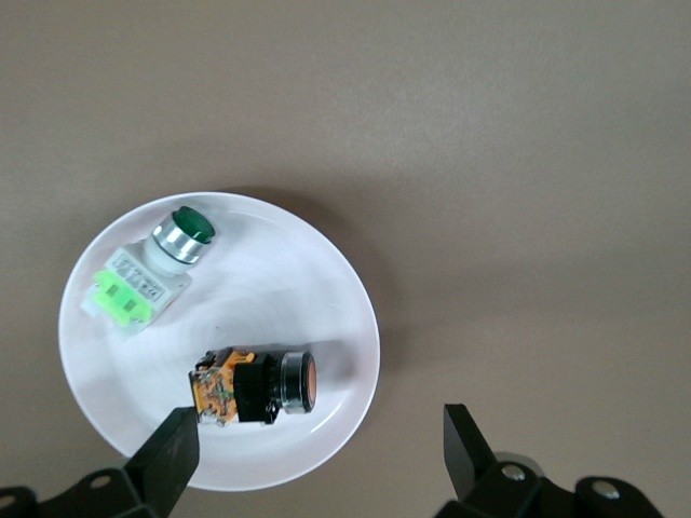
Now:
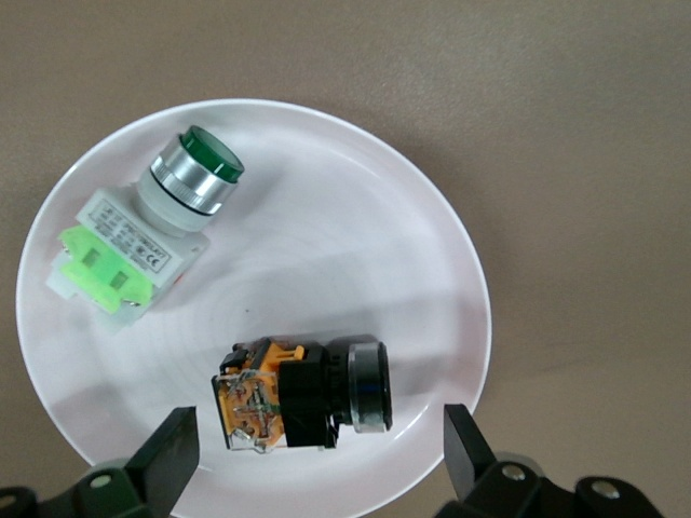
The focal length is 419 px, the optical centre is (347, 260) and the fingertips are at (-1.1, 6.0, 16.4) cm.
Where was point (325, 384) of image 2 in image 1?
[265, 379]
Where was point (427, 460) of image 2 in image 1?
[340, 435]
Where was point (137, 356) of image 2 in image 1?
[138, 357]
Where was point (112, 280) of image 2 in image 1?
[125, 305]
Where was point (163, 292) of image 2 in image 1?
[158, 314]
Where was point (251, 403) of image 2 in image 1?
[214, 390]
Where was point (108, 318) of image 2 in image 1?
[120, 330]
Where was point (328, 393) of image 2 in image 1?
[267, 385]
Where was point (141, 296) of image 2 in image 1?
[144, 316]
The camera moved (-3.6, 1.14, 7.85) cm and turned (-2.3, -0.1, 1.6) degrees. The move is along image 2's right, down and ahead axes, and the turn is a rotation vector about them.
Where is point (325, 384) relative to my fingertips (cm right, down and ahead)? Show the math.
Same point in image 1: (265, 379)
Lens distortion: small
Without the rotation = (265, 379) rotated by (2.3, 0.1, -1.6) degrees = (270, 363)
Shift in x = 270 − 325 = -55 px
Pixels from centre = 270 − 347 = -77 px
Depth = (focal length × move right − pixels from centre × move ahead) / shift = (419 × (-3.6) − (-77) × 7.85) / (-55) = (-1508.4 − (-604.45)) / (-55) = -903.95 / (-55) = 16.4 cm
Right of the camera = (x − centre x) × depth / focal length = (325 − 347) × 16.4 / 419 = -0.9 cm
Down from the camera = (y − centre y) × depth / focal length = (384 − 260) × 16.4 / 419 = 4.9 cm
From the fingertips = (right, down, depth) − fingertips = (-0.9, 4.9, 16.4) − (-1.1, 6.0, 16.4) = (0.2, -1.1, 0.0) cm
Would closing now pinch that exact spot? maybe
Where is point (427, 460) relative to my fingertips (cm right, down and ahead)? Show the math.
Same point in image 1: (340, 435)
Lens distortion: small
Without the rotation = (340, 435) rotated by (2.3, 0.1, -1.6) degrees = (345, 416)
Shift in x = 345 − 427 = -82 px
Pixels from centre = 345 − 347 = -2 px
Depth = (focal length × move right − pixels from centre × move ahead) / shift = (419 × (-3.6) − (-2) × 7.85) / (-82) = (-1508.4 − (-15.7)) / (-82) = -1492.7 / (-82) = 18.2 cm
Right of the camera = (x − centre x) × depth / focal length = (427 − 347) × 18.2 / 419 = 3.5 cm
Down from the camera = (y − centre y) × depth / focal length = (460 − 260) × 18.2 / 419 = 8.7 cm
From the fingertips = (right, down, depth) − fingertips = (3.5, 8.7, 18.2) − (-1.1, 6.0, 16.4) = (4.6, 2.7, 1.8) cm
Would closing now pinch that exact spot? no
